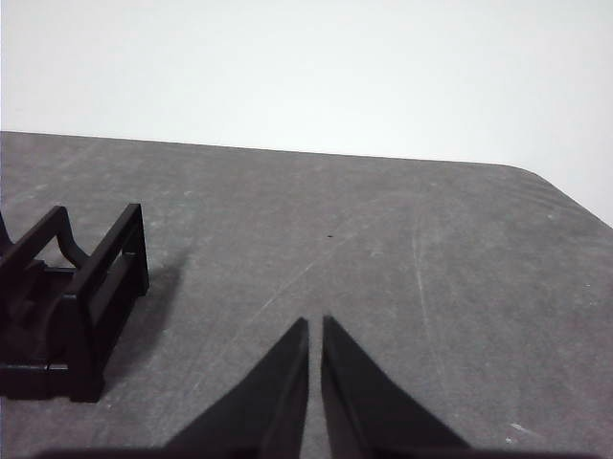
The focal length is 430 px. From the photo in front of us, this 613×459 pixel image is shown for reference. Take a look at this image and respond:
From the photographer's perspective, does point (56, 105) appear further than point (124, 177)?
Yes

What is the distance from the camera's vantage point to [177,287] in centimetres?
36.7

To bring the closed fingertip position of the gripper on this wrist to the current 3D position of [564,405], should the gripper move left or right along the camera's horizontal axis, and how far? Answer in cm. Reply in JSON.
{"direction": "right", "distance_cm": 16.7}

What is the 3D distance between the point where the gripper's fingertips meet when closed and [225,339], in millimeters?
212

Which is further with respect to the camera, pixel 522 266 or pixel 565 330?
pixel 522 266

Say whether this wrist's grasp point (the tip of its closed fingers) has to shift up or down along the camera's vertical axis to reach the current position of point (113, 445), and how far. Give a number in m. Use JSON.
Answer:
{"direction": "down", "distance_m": 0.090}

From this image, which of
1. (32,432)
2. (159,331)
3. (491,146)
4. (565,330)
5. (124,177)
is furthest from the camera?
(491,146)

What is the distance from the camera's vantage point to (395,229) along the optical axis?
19.72 inches

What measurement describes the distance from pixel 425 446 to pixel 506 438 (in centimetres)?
24.3

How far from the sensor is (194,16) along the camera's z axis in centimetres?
62.5

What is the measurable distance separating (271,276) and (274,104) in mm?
381

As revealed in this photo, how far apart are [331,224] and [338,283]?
0.387 ft

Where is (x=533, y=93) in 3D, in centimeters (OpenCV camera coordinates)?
(35.1, -21.7, 69.6)

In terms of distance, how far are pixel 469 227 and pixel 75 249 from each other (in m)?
0.419

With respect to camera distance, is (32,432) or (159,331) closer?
(32,432)

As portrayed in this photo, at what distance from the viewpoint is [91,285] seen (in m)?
0.245

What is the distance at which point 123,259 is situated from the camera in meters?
0.317

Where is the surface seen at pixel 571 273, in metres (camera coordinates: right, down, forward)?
(0.266, 0.048, 0.450)

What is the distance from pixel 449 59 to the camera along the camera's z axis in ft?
2.191

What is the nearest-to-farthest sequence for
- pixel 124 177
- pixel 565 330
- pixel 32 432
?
pixel 32 432
pixel 565 330
pixel 124 177

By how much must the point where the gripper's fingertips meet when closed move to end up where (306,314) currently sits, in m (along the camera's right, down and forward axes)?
(-0.008, 0.041, 0.228)

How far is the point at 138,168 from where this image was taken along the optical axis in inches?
23.44

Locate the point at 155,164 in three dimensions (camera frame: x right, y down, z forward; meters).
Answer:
(-0.224, -0.090, 0.612)

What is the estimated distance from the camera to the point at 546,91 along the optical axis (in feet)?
2.282

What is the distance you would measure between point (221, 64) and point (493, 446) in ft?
1.975

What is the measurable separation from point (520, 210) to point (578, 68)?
0.924 feet

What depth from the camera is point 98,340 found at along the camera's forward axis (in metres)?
0.266
